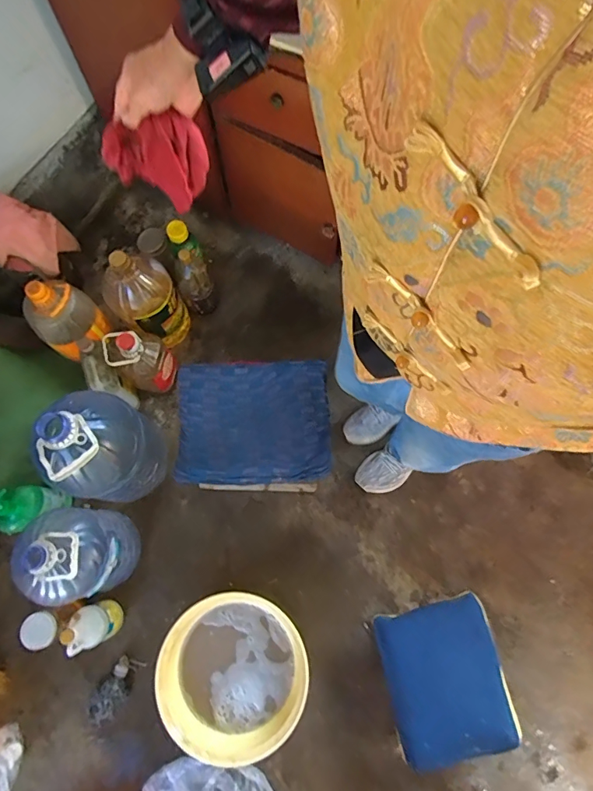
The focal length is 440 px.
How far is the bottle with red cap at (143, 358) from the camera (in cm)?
118.9
